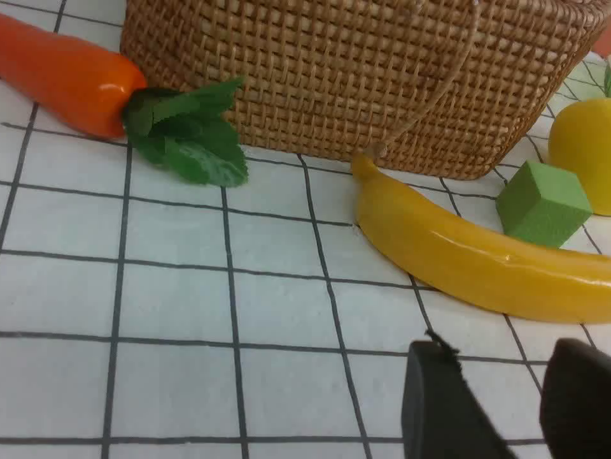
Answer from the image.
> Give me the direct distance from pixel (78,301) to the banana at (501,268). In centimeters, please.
19.3 cm
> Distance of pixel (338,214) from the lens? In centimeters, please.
33.3 cm
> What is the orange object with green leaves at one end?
It is an artificial carrot.
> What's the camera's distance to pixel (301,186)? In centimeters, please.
33.9 cm
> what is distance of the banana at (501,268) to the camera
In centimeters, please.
28.0 cm
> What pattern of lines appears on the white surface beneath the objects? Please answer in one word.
Grid
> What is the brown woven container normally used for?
Holding or carrying items
